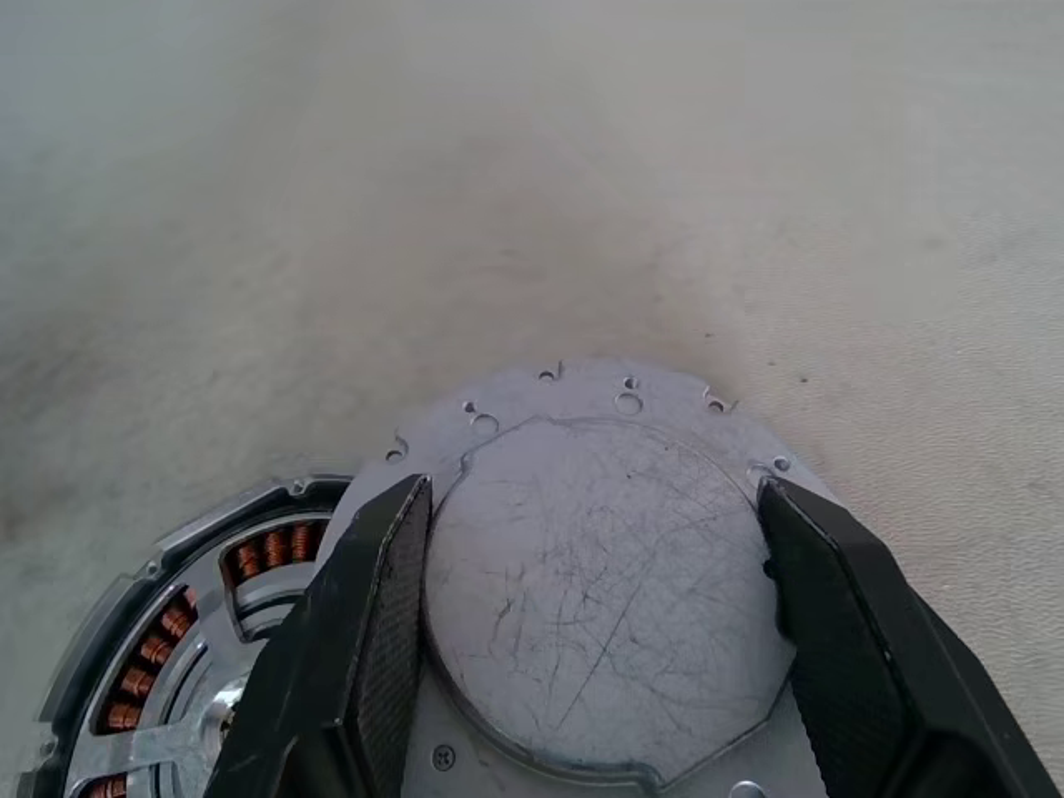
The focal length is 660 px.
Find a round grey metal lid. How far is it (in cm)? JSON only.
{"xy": [600, 599], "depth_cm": 9.3}
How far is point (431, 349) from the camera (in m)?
0.170
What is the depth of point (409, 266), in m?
0.189
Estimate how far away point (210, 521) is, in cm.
13.0
